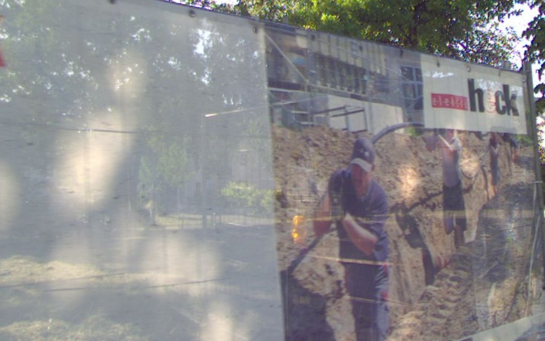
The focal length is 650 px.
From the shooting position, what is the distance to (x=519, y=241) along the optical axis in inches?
513

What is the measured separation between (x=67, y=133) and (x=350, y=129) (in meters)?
0.94

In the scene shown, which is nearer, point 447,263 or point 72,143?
point 72,143

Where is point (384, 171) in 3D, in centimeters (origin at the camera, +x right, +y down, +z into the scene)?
(37, 0, 216)

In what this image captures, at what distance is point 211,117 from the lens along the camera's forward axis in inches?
72.4

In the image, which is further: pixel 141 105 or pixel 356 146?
pixel 356 146

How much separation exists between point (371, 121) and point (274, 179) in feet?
1.31

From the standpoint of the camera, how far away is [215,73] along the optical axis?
66.1 inches

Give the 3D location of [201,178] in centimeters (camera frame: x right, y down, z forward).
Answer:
(-20, 2, 182)

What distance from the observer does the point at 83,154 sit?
1.59 meters

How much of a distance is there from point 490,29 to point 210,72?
921 inches

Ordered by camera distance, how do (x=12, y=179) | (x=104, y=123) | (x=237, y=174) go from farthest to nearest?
1. (x=237, y=174)
2. (x=104, y=123)
3. (x=12, y=179)

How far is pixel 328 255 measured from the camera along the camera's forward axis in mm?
7720

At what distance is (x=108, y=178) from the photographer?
1.52m

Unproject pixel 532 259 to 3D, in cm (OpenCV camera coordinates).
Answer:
(417, 138, 1037)

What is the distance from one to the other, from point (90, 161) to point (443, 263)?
9554 mm

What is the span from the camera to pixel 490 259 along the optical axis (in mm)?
10499

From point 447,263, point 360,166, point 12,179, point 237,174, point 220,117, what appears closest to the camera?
point 12,179

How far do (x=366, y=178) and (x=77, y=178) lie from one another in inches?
38.5

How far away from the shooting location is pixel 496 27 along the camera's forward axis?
85.9 feet

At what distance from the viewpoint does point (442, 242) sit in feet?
43.5

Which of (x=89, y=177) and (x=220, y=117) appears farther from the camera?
(x=220, y=117)

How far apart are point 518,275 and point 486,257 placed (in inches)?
64.2
